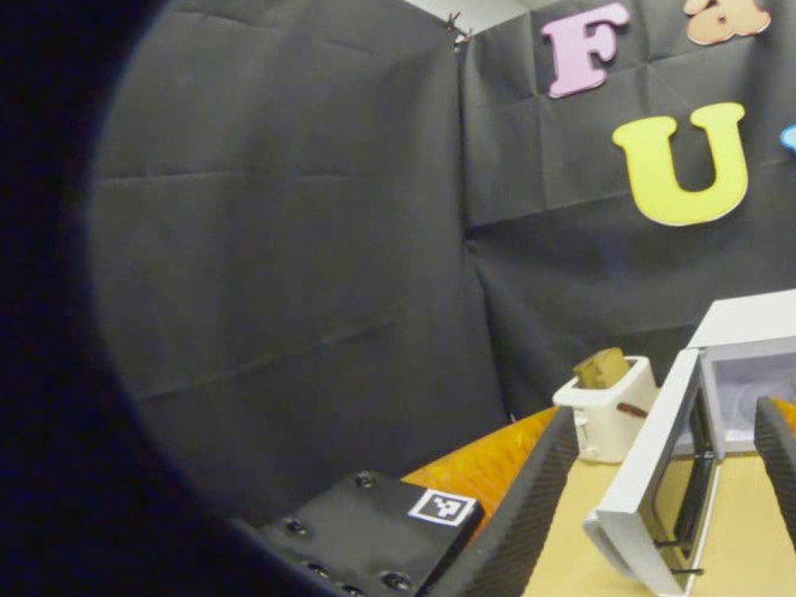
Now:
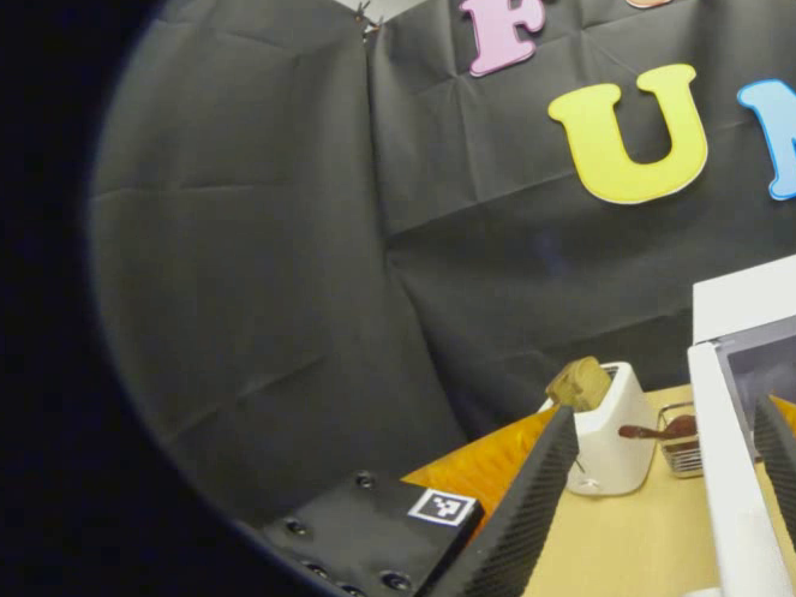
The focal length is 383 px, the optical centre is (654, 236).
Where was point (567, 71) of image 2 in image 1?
[632, 100]
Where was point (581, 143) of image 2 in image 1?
[638, 168]
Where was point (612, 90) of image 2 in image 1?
[669, 123]
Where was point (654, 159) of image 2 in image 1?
[700, 188]
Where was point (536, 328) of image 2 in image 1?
[581, 320]
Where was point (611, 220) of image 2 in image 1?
[660, 236]
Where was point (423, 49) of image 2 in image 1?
[508, 65]
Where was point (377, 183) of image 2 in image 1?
[462, 184]
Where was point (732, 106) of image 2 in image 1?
[776, 144]
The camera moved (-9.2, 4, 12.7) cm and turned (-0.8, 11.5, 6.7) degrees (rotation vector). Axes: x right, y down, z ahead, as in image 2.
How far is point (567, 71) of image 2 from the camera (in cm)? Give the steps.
Match in image 1: (632, 100)
Lens distortion: too large to triangulate
Estimated depth ≈ 85.1 cm
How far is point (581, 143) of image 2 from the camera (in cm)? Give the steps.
Match in image 1: (638, 168)
Lens distortion: too large to triangulate
Estimated depth ≈ 82.4 cm
